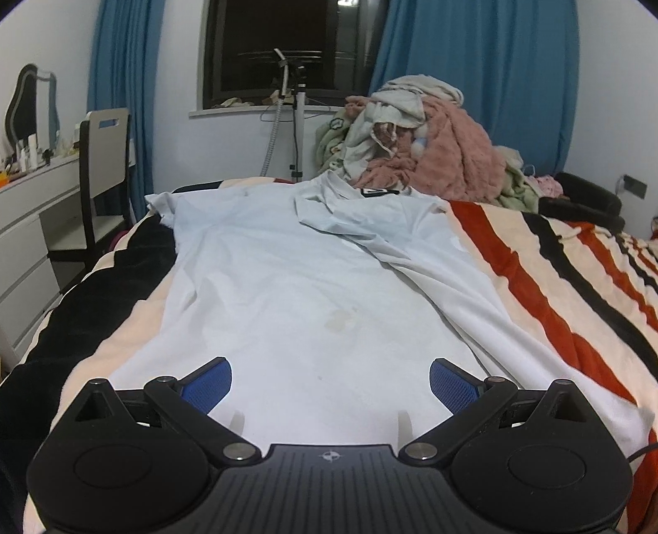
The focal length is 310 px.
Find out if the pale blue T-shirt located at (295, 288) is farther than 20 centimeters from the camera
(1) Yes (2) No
1

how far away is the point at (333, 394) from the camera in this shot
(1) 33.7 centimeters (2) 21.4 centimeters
2

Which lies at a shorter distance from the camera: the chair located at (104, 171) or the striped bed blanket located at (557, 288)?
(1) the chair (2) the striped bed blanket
2

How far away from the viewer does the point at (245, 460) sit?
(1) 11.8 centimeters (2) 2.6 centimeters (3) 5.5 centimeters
3

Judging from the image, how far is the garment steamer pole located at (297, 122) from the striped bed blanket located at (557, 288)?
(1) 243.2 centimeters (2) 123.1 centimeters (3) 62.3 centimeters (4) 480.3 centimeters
2

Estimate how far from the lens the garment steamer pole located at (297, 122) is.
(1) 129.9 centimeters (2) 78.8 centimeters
1

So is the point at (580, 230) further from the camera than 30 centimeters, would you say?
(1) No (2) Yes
2

